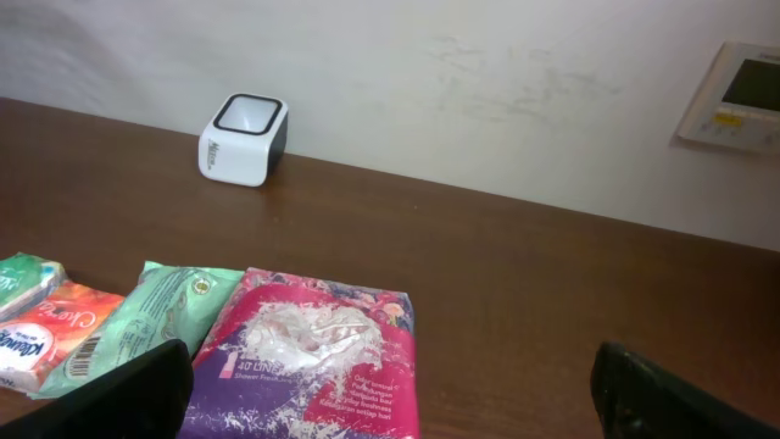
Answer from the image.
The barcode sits 233 mm from the gripper's fingertips.
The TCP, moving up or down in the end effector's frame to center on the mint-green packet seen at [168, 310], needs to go 97 mm down.
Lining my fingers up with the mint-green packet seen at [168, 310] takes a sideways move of 149 mm left.
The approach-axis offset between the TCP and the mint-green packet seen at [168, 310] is 144 mm.
